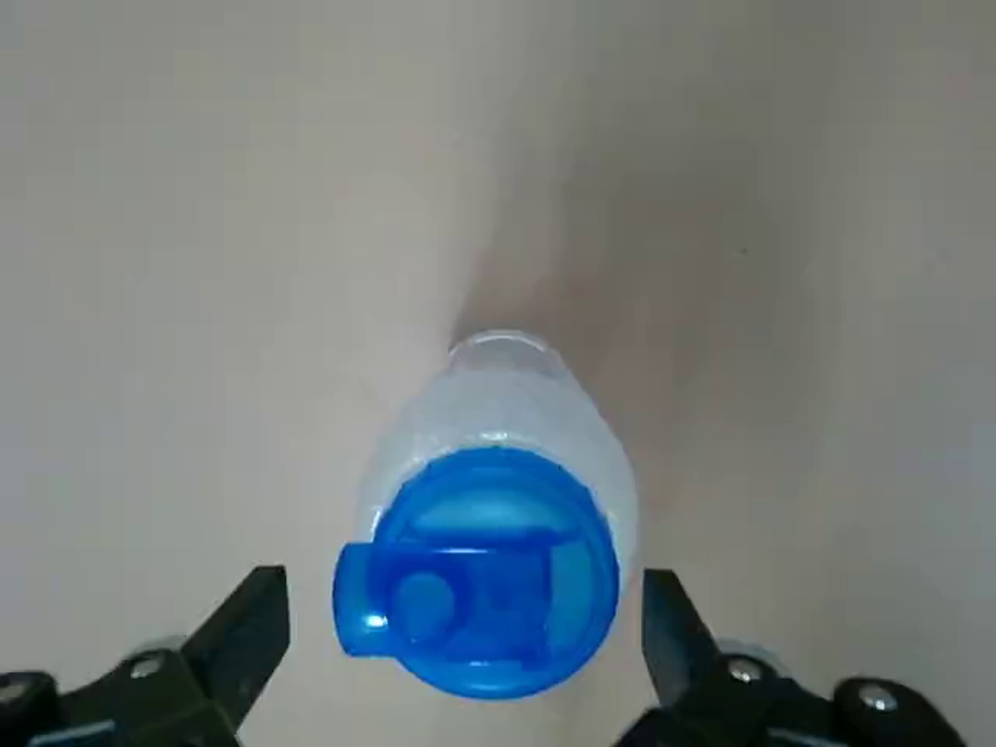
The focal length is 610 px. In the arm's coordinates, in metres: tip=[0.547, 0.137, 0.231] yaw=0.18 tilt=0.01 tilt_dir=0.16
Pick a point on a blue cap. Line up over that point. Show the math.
Blue cap: at (476, 587)
Going straight down, the gripper lands at: (468, 577)
Error right in the picture ≈ 0.003 m
Error up in the picture ≈ 0.008 m
Picture right, in the arm's axes = (cos(yaw), sin(yaw)) = (cos(0.18), sin(0.18)) = (0.984, 0.179)
Picture up, in the arm's axes = (-sin(yaw), cos(yaw)) = (-0.179, 0.984)
Move = error right × picture right + error up × picture up = 0.003 × (0.984, 0.179) + 0.008 × (-0.179, 0.984) = (0.002, 0.008) m
Target = tip + move = (0.547, 0.137) + (0.002, 0.008) = (0.549, 0.145) m
Length of the move = √(0.002² + 0.008²) = 0.008 m
Lined up before the move (within 0.02 m)? 0.008 < 0.02, so yes
